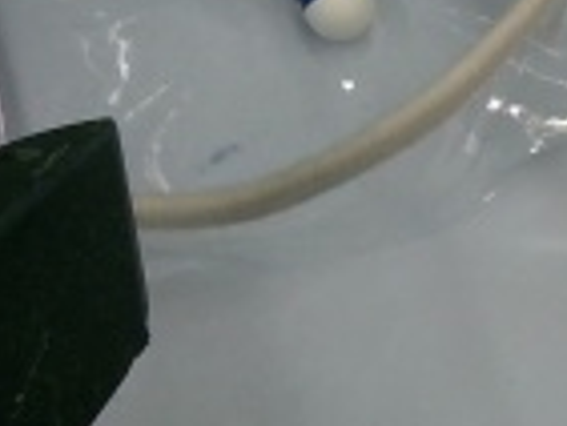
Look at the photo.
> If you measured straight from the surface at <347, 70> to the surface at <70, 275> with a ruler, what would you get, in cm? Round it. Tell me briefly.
The surface at <70, 275> lies at a distance from the surface at <347, 70> of about 26 cm.
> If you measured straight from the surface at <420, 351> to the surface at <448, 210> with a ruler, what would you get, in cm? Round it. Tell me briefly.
The surface at <448, 210> lies at a distance from the surface at <420, 351> of about 5 cm.
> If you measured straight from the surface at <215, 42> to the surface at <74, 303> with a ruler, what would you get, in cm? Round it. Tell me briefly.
The surface at <74, 303> lies at a distance from the surface at <215, 42> of about 27 cm.
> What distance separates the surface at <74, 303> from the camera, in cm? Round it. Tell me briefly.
Measured from the camera, the surface at <74, 303> is 8 cm away.
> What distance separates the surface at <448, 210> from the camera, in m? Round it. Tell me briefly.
The camera sees the surface at <448, 210> at a depth of 0.31 m.
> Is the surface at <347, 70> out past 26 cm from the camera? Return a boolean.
True
